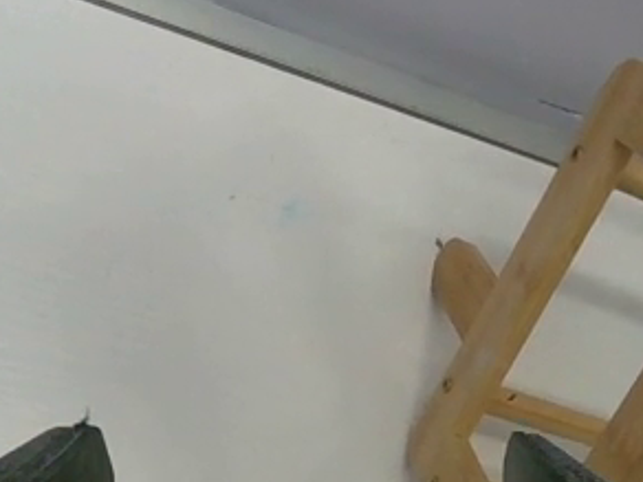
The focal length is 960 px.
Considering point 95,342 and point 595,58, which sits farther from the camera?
point 595,58

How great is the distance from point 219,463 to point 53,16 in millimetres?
223

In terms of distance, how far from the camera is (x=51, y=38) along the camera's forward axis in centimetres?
45.7

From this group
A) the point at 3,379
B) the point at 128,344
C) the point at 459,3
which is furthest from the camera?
the point at 459,3

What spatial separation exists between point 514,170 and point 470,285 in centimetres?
10.9

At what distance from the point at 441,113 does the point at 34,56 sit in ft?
0.708

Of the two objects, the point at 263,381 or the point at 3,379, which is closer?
the point at 3,379

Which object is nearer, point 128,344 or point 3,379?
point 3,379

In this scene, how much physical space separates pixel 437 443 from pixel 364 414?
0.057 metres

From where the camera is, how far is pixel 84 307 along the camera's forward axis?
415 millimetres

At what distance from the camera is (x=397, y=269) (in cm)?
48.6

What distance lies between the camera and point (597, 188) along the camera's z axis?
0.350 m

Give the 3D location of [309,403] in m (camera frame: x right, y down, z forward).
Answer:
(-0.006, 0.076, 0.440)

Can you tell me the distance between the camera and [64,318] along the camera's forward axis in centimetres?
41.0

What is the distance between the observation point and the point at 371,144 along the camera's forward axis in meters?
0.507

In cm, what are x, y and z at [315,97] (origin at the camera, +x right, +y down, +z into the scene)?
(-0.3, -7.3, 50.4)

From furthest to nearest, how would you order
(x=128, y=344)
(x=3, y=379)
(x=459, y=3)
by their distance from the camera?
(x=459, y=3), (x=128, y=344), (x=3, y=379)

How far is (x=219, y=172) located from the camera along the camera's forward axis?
465 millimetres

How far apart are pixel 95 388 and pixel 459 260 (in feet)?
0.615

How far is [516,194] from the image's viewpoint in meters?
0.534

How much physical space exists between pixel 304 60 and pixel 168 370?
185mm

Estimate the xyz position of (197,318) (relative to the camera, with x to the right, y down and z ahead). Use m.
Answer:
(-0.057, 0.036, 0.434)

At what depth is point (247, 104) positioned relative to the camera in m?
0.486
